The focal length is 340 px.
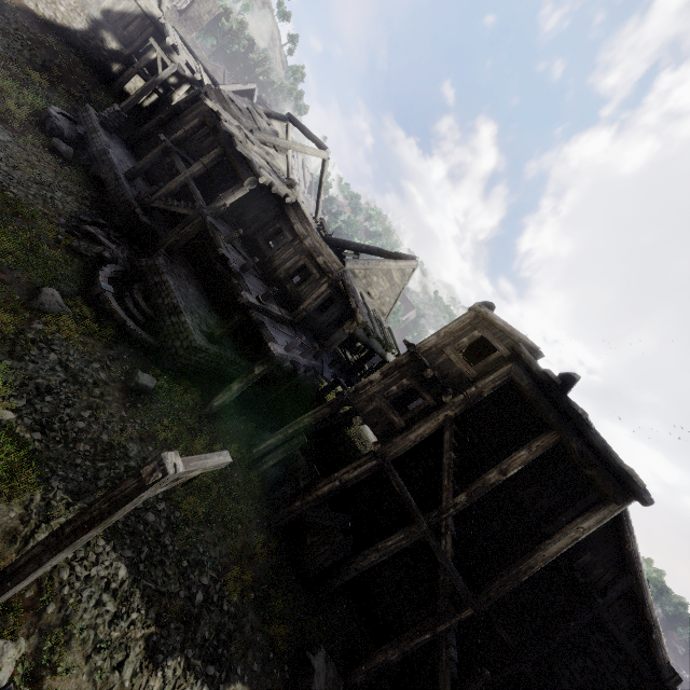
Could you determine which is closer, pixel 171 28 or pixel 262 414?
pixel 262 414

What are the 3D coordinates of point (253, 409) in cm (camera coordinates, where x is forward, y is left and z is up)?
(1398, 369, -260)

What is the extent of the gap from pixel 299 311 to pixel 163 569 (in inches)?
368

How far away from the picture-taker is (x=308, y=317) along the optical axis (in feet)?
50.6

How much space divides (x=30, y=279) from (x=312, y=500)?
34.8 feet

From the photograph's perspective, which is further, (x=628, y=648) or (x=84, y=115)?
(x=84, y=115)

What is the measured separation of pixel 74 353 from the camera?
9484mm

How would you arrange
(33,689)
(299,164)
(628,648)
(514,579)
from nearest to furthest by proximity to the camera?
(33,689)
(514,579)
(628,648)
(299,164)

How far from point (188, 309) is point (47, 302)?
395 cm

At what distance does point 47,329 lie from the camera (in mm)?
9117

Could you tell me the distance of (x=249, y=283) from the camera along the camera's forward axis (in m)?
12.8

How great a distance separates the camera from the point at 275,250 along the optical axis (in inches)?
603

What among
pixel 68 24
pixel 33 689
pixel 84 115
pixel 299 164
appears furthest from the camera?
pixel 299 164

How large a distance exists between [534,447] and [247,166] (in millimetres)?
14594

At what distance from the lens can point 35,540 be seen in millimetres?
6473

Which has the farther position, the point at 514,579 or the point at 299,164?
the point at 299,164

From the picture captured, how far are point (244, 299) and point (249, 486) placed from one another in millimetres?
6288

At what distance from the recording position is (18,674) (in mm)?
5363

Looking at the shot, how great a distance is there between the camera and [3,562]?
598cm

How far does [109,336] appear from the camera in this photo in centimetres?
1080

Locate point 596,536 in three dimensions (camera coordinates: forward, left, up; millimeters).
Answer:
(11164, -8146, -6193)

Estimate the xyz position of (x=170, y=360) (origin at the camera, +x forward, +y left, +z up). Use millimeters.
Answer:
(11469, 5788, -520)

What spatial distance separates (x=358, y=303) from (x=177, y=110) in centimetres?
1583
